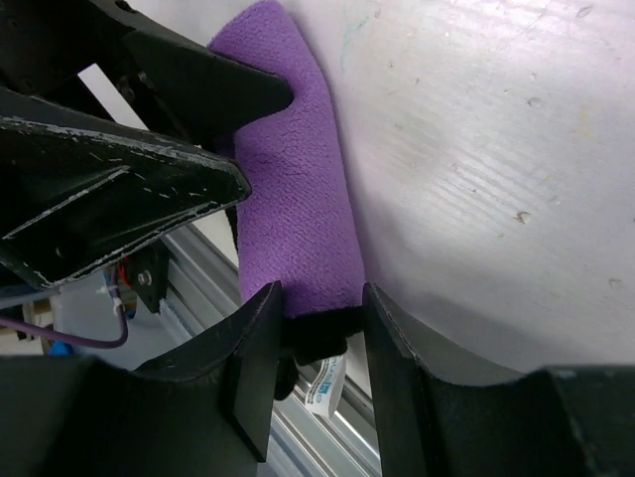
<question>Checking: how far is the white label at (322, 382) from my camera right now? Answer in centimetres.</question>
<answer>17.5 centimeters</answer>
<question>closer one? pixel (163, 232) / pixel (122, 116)</question>
<answer>Pixel (163, 232)</answer>
<question>How far is pixel (379, 117) from where the picture was taken? Answer in centimetres.</question>
<answer>15.9 centimeters</answer>
<question>Tell me the distance between pixel (516, 130) and the white label at (322, 382). Answer in centimetres.</question>
<answer>12.7 centimeters</answer>
<question>What depth would a depth sensor at the camera report for pixel (145, 22)? Answer in centimetres.</question>
<answer>16.5 centimeters</answer>
